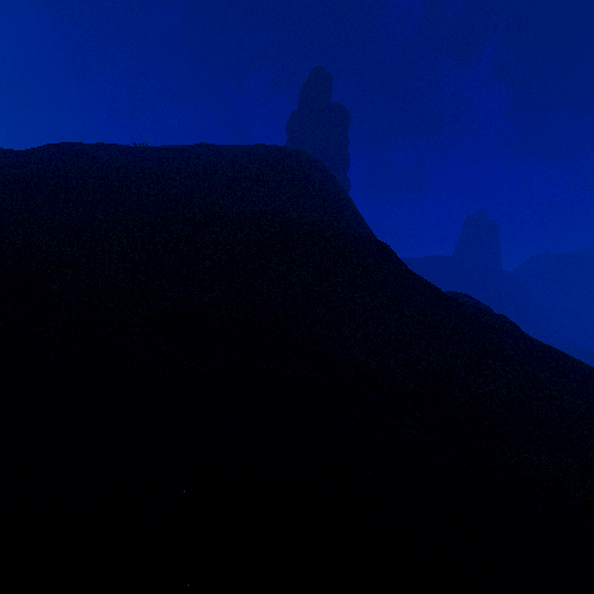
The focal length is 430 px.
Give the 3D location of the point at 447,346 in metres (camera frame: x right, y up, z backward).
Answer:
(8.72, -2.85, -24.41)

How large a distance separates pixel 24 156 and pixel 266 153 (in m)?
20.6

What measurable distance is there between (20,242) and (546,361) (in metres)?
29.3

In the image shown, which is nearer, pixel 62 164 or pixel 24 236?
pixel 24 236

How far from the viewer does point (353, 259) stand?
26.6 m

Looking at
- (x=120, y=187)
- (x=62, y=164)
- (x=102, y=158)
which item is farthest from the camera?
(x=102, y=158)

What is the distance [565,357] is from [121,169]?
3532 cm

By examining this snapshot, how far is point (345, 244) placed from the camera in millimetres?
27453

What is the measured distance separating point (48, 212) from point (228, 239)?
11.3m

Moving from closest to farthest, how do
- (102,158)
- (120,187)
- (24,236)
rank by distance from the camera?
(24,236), (120,187), (102,158)

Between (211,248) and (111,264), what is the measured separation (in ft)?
15.5

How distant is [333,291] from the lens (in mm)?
24283

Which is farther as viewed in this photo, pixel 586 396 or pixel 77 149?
pixel 77 149

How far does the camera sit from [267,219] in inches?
1083

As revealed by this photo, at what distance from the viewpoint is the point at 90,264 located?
803 inches

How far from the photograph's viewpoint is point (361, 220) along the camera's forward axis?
44.4 m

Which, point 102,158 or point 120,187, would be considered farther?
point 102,158

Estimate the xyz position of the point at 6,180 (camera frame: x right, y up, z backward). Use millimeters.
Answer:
(-18395, 7486, -28413)

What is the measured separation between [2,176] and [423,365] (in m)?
28.8

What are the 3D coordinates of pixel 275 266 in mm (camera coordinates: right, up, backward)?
(-1077, 1666, -22909)

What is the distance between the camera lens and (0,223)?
23850mm

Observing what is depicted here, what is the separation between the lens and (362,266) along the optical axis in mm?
26805

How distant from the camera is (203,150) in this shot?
147 ft
